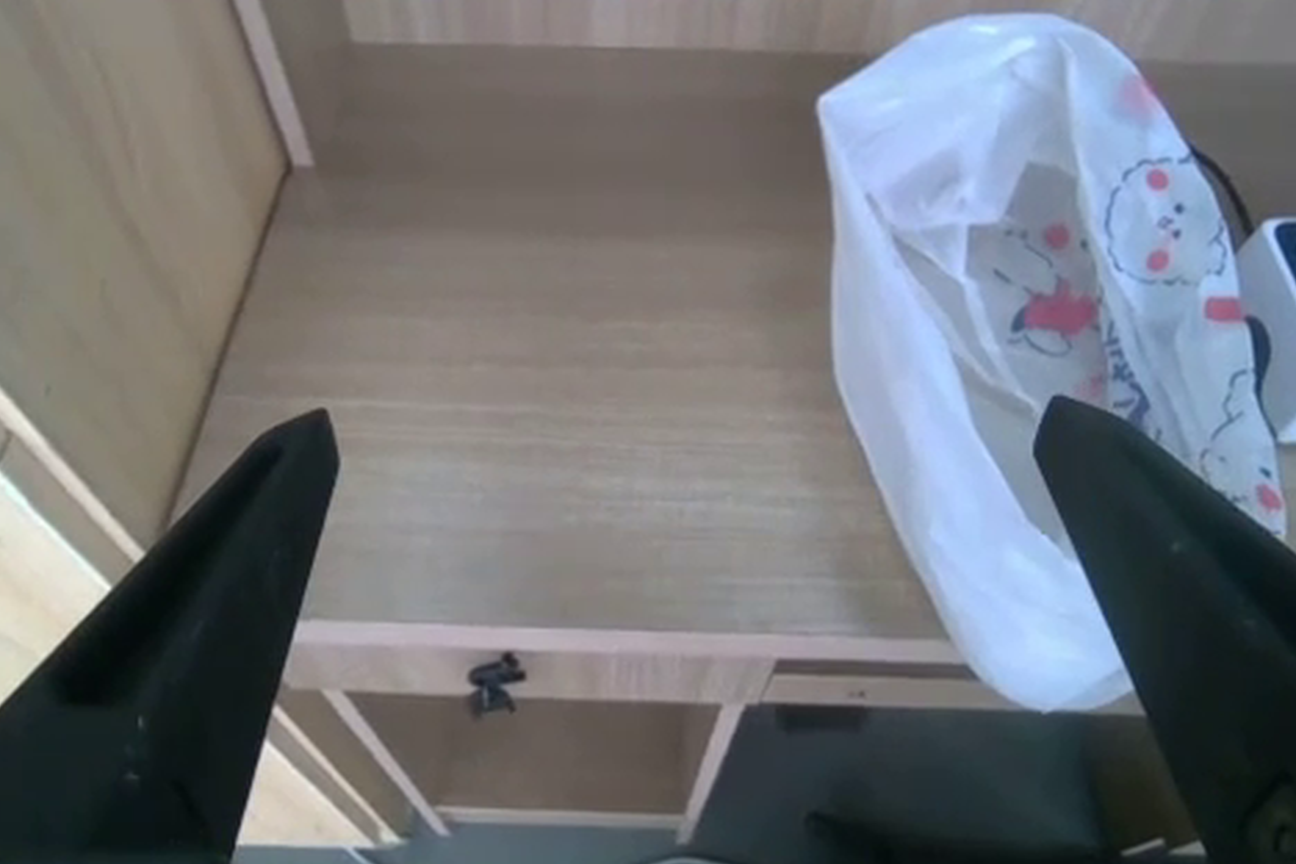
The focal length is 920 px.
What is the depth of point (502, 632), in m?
0.42
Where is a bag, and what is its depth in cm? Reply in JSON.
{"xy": [1031, 247], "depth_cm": 53.9}
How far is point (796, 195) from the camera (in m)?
0.58
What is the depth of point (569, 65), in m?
0.65
